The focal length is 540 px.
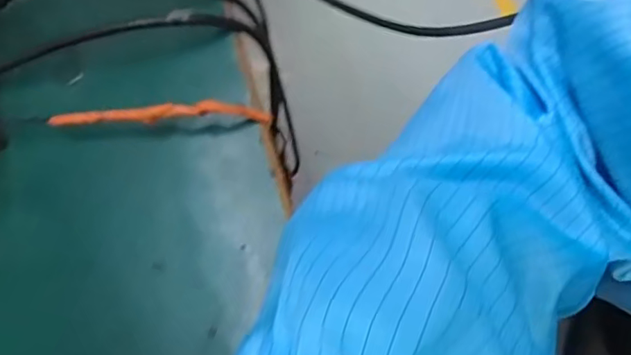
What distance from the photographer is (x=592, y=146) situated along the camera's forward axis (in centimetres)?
21.1

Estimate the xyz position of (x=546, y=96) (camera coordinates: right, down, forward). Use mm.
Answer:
(91, -32, 214)

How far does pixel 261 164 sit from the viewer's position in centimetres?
27.4

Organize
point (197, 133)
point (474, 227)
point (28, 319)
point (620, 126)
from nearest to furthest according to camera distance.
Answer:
point (474, 227) → point (620, 126) → point (28, 319) → point (197, 133)

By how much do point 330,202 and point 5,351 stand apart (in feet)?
0.551

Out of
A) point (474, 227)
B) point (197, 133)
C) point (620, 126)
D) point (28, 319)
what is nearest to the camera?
point (474, 227)

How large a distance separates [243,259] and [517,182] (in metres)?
0.127

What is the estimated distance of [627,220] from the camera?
211mm

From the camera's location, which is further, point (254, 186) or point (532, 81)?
point (254, 186)

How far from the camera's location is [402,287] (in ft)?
0.436

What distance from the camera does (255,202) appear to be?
267 mm

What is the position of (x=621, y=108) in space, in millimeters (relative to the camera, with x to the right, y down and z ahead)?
(109, -25, 194)

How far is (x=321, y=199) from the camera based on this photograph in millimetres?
189

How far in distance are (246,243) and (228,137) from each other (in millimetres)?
58

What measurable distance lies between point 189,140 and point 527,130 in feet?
0.542

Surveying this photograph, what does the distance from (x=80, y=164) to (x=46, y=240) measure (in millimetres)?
41

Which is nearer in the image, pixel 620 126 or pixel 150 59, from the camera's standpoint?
pixel 620 126

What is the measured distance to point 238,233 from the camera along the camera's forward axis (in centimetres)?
26.0

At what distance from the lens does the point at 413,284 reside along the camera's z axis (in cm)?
13.4

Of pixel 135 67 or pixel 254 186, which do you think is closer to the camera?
pixel 254 186

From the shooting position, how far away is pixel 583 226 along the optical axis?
0.628ft

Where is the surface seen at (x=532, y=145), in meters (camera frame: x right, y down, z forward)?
(0.077, -0.011, 0.194)

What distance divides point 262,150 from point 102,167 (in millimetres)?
82
